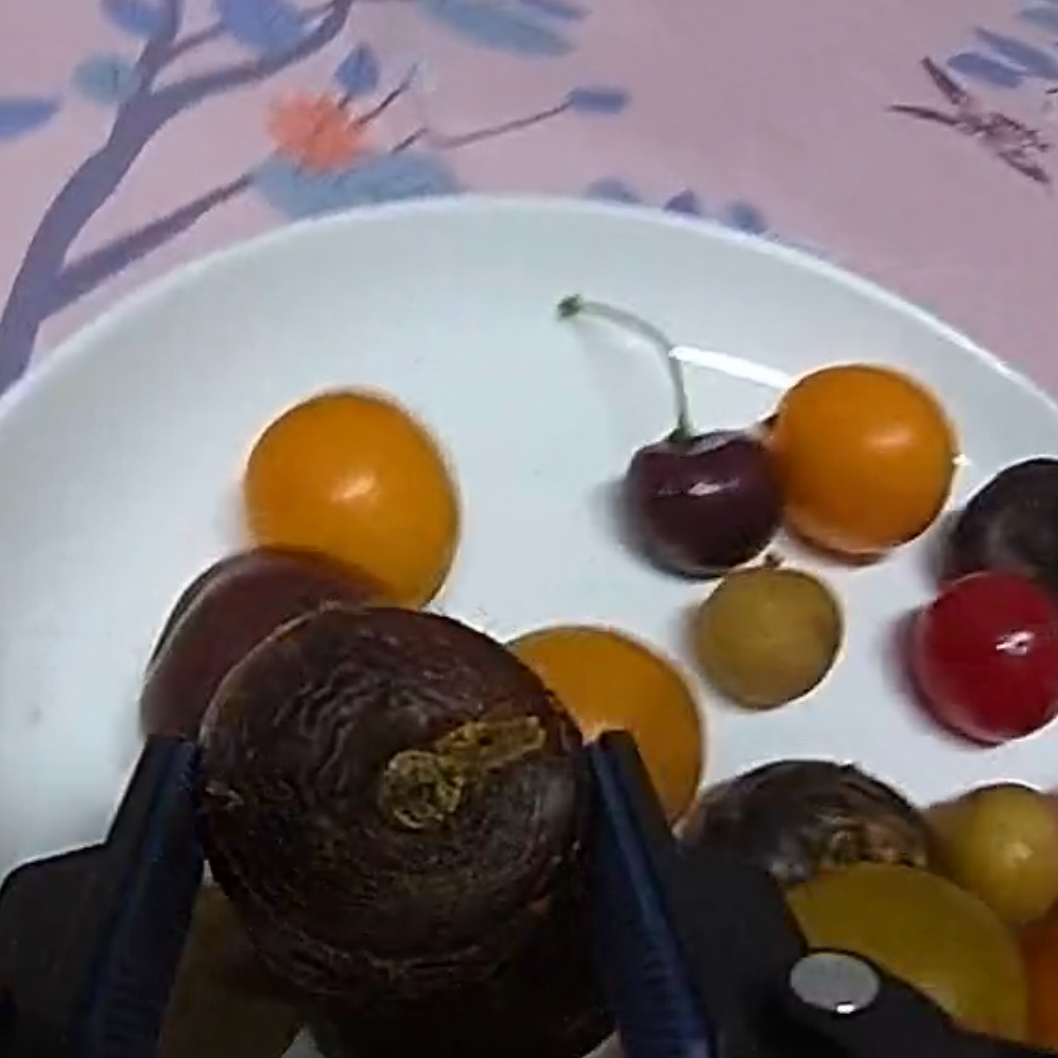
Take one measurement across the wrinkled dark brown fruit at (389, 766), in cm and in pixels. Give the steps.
True size ≈ 4.1 cm
Edge pixels: (378, 608), (406, 997)
Size in the image = √((406 − 378)² + (997 − 608)²) = 390 px
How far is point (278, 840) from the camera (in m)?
0.107
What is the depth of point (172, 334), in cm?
20.0
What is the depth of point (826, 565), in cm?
21.8
